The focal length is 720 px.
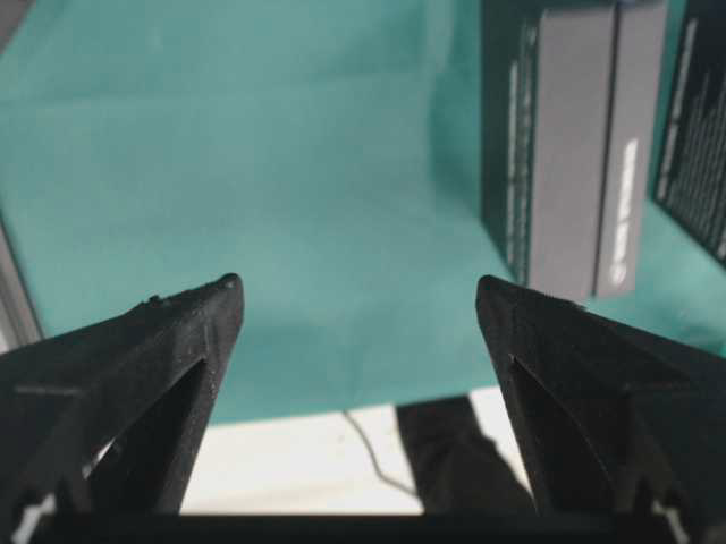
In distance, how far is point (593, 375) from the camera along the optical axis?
102mm

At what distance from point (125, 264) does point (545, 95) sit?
0.256 metres

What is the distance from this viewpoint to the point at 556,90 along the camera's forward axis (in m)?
0.315

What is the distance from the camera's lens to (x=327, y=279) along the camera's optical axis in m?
0.454

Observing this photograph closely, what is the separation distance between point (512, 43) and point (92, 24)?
0.202 meters

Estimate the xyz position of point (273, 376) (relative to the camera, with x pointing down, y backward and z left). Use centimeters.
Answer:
(7.9, -48.8, 6.0)

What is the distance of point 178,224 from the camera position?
0.420 metres

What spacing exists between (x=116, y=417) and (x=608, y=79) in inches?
10.74

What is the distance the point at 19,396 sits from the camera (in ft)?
0.315

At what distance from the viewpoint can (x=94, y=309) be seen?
1.449ft

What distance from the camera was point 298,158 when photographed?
410mm

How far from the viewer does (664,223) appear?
470 mm

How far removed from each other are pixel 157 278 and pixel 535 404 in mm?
336

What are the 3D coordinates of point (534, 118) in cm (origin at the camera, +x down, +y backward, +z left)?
(-6.1, -32.1, -7.4)

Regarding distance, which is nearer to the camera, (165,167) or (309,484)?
(165,167)

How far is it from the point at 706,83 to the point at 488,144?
4.61 inches

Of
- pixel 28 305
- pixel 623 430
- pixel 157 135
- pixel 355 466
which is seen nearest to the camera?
pixel 623 430

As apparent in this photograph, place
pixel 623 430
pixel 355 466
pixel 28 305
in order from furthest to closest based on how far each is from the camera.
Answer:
pixel 355 466
pixel 28 305
pixel 623 430

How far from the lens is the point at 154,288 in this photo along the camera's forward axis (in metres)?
0.440

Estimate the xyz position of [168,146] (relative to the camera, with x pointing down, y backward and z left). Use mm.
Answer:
(-61, -395, 105)

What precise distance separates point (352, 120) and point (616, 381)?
321 millimetres

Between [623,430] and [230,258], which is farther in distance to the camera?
[230,258]

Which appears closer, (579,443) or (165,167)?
(579,443)
